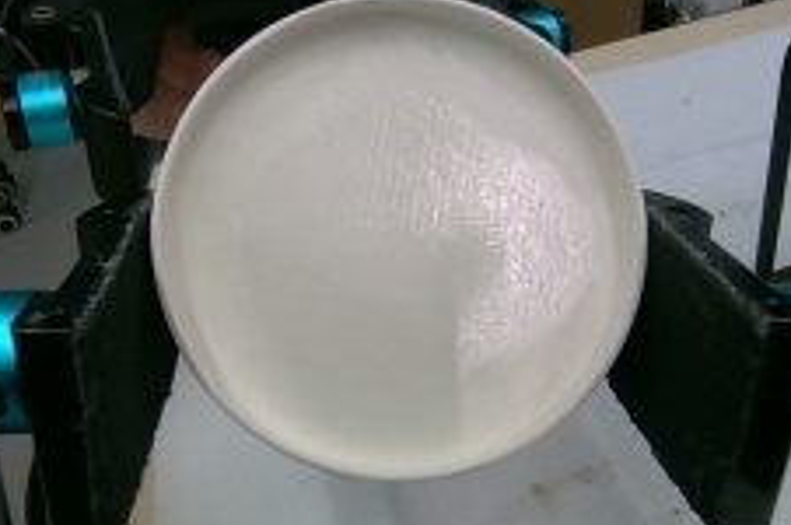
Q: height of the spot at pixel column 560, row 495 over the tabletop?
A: It's 0.0 inches up.
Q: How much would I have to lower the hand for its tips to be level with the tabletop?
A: The drop is 6.2 inches.
